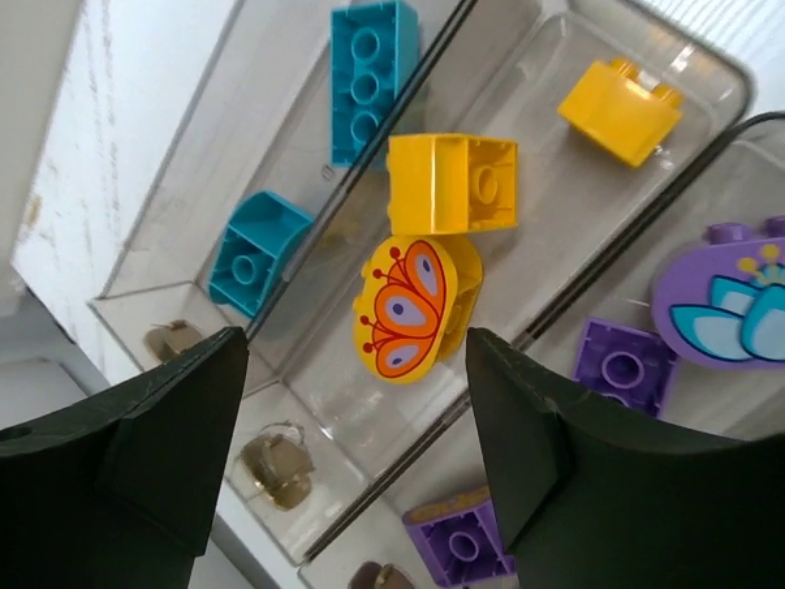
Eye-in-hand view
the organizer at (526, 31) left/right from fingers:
6.6 cm to the right.
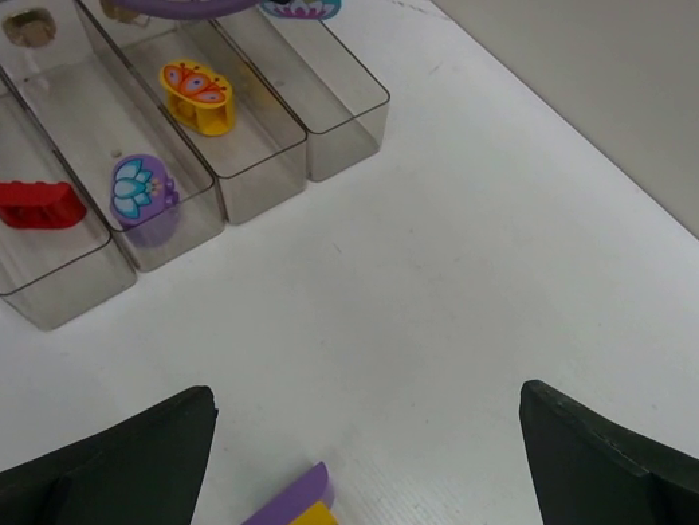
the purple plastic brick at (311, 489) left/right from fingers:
3.9 cm to the left.
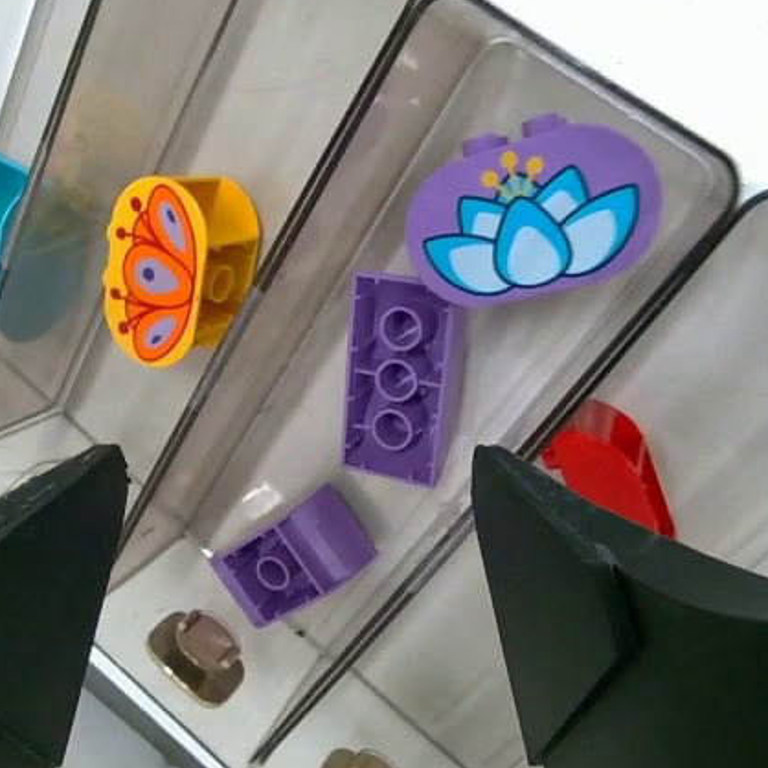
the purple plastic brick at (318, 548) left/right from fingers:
0.5 cm to the right.
